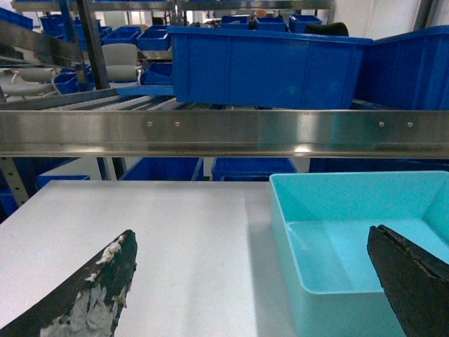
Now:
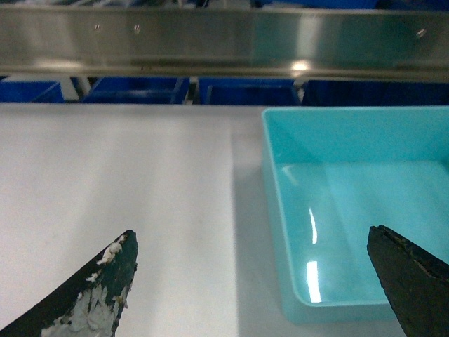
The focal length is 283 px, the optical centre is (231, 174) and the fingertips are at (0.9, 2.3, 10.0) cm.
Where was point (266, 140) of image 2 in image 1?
[275, 198]
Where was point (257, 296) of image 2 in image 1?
[273, 320]
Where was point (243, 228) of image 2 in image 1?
[259, 269]
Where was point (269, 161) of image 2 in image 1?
[278, 213]
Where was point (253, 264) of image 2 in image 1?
[268, 295]
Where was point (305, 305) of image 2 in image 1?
[312, 294]
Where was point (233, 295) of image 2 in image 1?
[252, 319]
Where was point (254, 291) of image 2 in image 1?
[270, 316]
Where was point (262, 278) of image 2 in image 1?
[276, 306]
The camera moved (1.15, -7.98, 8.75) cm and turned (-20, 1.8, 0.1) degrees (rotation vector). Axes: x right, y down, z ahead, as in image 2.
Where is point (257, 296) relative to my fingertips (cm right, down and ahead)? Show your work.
Same point in image 1: (273, 320)
Lens distortion: small
With the camera's turn undone = (273, 320) rotated by (20, -1.8, -0.1) degrees = (260, 210)
Parallax in y = 210 − 296 = -86 px
Pixels from centre = 210 − 174 = 36 px
Depth = (focal length × move down − pixels from centre × move ahead) / parallax = (283 × (-7.98) − 36 × 8.75) / (-86) = (-2258.34 − 315) / (-86) = -2573.34 / (-86) = 29.9 cm
Right of the camera = (x − centre x) × depth / focal length = (257 − 231) × 29.9 / 283 = 2.7 cm
Down from the camera = (y − centre y) × depth / focal length = (296 − 174) × 29.9 / 283 = 12.9 cm
Offset = (right, down, depth) − fingertips = (2.7, 12.9, 29.9) − (0.9, 2.3, 10.0) = (1.8, 10.6, 19.9) cm
Is that point where the fingertips would close? no
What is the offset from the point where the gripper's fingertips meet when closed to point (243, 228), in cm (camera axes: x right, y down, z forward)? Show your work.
Same point in image 1: (259, 269)
Lens distortion: small
With the camera's turn undone = (259, 269) rotated by (20, -1.8, -0.1) degrees = (249, 167)
Parallax in y = 167 − 228 = -61 px
Pixels from centre = 167 − 174 = -7 px
Depth = (focal length × move down − pixels from centre × move ahead) / parallax = (283 × (-7.98) − (-7) × 8.75) / (-61) = (-2258.34 − (-61.25)) / (-61) = -2197.09 / (-61) = 36.0 cm
Right of the camera = (x − centre x) × depth / focal length = (243 − 231) × 36.0 / 283 = 1.5 cm
Down from the camera = (y − centre y) × depth / focal length = (228 − 174) × 36.0 / 283 = 6.9 cm
Offset = (right, down, depth) − fingertips = (1.5, 6.9, 36.0) − (0.9, 2.3, 10.0) = (0.6, 4.6, 26.0) cm
Is that point where the fingertips would close? no
